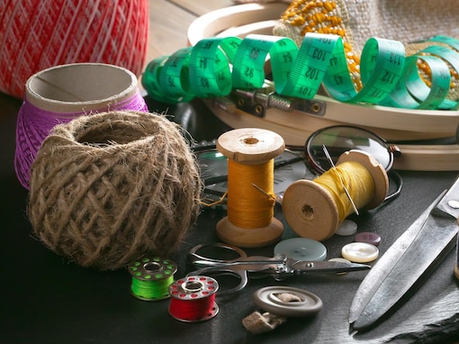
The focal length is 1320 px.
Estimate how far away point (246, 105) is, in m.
0.755
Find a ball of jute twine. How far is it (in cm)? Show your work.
Pixel: (114, 189)
Endpoints: (28, 211), (197, 167)
Size in pixels = √((197 - 28)² + (211 - 167)²) = 175 px
Physical size ≈ 8.2 cm
Distance from the camera = focal length · physical size / size in pixels = 1320 · 8.2 / 175 = 61.9 cm
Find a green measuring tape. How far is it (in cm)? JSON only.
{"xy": [319, 68], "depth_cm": 72.5}
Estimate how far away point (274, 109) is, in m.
0.742
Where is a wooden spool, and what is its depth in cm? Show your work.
Pixel: (249, 155)
Endpoints: (248, 247), (250, 128)
Size in pixels = √((250 - 248)² + (247 - 128)²) = 119 px
Physical size ≈ 5.8 cm
Distance from the camera = focal length · physical size / size in pixels = 1320 · 5.8 / 119 = 64.3 cm
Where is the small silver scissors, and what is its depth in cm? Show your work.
Pixel: (256, 265)
Endpoints: (188, 259), (368, 268)
Size in pixels = √((368 - 188)² + (268 - 259)²) = 180 px
Physical size ≈ 8.5 cm
Distance from the camera = focal length · physical size / size in pixels = 1320 · 8.5 / 180 = 62.3 cm
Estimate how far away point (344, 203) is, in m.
0.649
